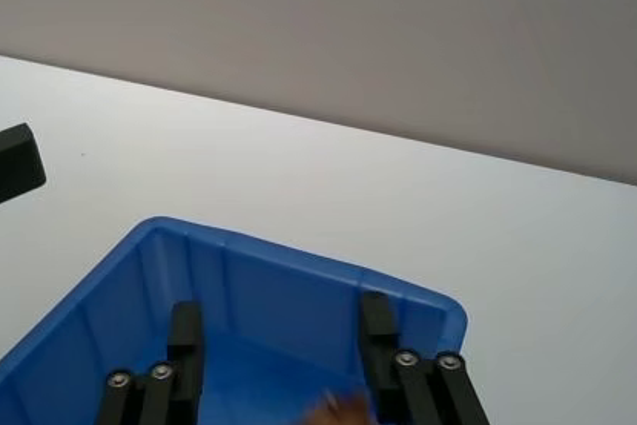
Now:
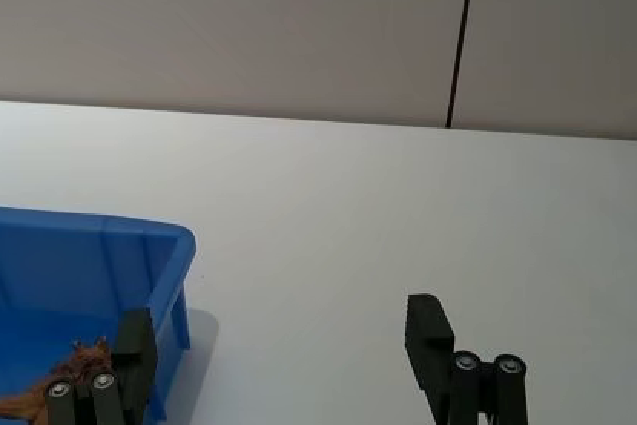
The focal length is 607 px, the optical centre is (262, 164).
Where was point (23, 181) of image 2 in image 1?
[244, 194]
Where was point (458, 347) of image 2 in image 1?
out of view
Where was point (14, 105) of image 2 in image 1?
[234, 108]
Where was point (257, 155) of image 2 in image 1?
[498, 204]
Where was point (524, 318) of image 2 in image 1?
out of view
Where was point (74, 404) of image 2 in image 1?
on the gripper
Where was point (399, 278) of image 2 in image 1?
out of view
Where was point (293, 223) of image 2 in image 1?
[547, 296]
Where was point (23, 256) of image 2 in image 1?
[263, 292]
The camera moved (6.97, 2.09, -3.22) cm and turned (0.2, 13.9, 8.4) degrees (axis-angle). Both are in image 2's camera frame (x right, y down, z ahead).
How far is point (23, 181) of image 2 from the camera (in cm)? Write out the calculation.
Same point in image 1: (244, 194)
Lens distortion: small
With the camera's turn undone = (244, 194) rotated by (-0.2, -13.9, -8.4) degrees = (98, 211)
Parallax in x = 98 - 23 = 75 px
Pixels from centre = 98 - 262 = -164 px
Depth = (focal length * move right - pixels from centre * move ahead) / parallax = (607 * 6.97 - (-164) * (-3.22)) / 75 = (4230.79 - 528.08) / 75 = 3702.71 / 75 = 49.4 cm
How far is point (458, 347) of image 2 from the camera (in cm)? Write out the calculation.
Same point in image 1: out of view, so can't triangulate
Depth ≈ 34.4 cm
